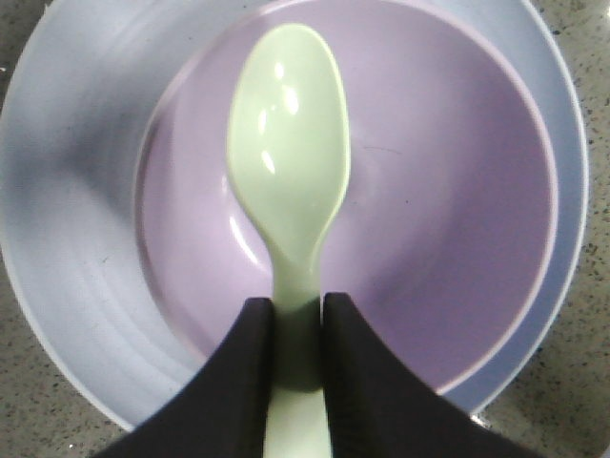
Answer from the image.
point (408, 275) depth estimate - 8 inches
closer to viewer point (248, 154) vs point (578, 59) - point (248, 154)
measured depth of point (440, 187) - 7 inches
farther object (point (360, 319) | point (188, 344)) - point (188, 344)
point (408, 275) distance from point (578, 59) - 5 inches
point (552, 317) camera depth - 8 inches
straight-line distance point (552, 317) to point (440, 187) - 3 inches
